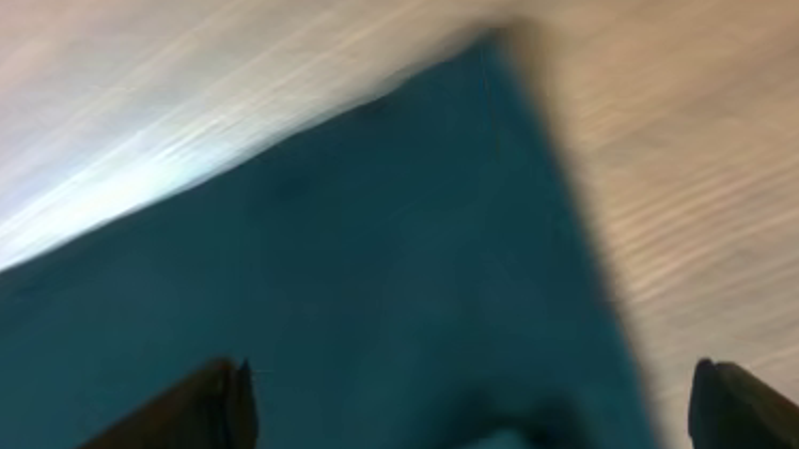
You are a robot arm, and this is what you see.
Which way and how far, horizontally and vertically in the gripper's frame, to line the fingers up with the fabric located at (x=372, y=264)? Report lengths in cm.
3.8 left, 7.9 down
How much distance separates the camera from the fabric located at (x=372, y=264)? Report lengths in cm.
25.8
